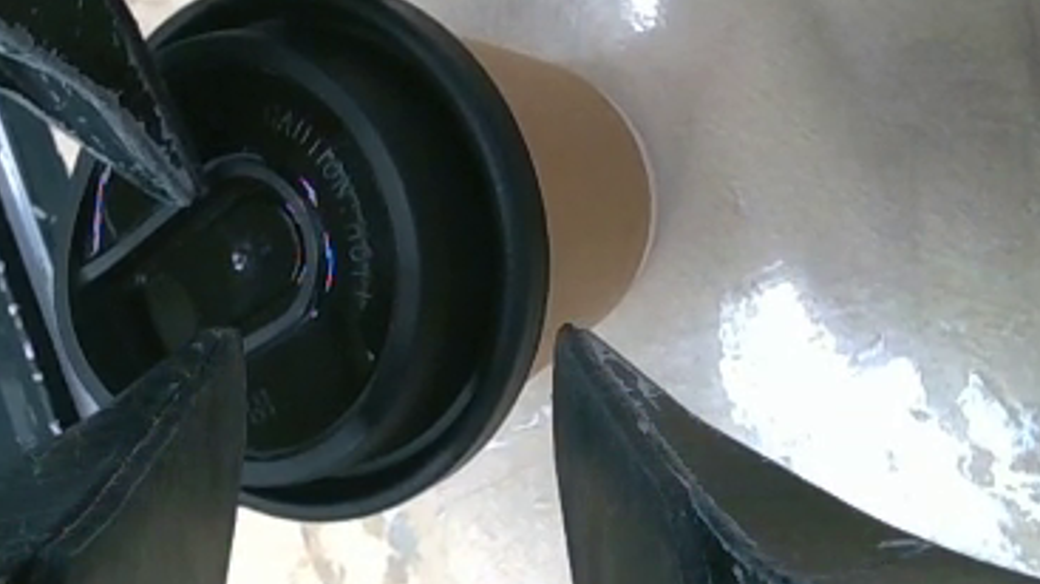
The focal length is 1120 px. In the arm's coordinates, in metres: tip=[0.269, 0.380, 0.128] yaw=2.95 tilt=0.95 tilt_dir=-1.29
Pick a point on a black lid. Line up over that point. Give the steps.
Black lid: at (366, 228)
Going straight down, the gripper lands at: (444, 338)
Error right in the image ≈ -0.009 m
Error up in the image ≈ 0.016 m
Image right, in the arm's axes = (cos(yaw), sin(yaw)) = (cos(2.95), sin(2.95)) = (-0.982, 0.190)
Image up, in the arm's axes = (-sin(yaw), cos(yaw)) = (-0.190, -0.982)
Move = error right * image right + error up * image up = -0.009 * (-0.982, 0.190) + 0.016 * (-0.190, -0.982) = (0.006, -0.017) m
New position = tip + move = (0.269, 0.380) + (0.006, -0.017) = (0.275, 0.363) m
Distance to move = sqrt(0.006^2 + (-0.017)^2) = 0.018 m
Lined up already (within 0.02 m)? 0.018 < 0.02, so yes
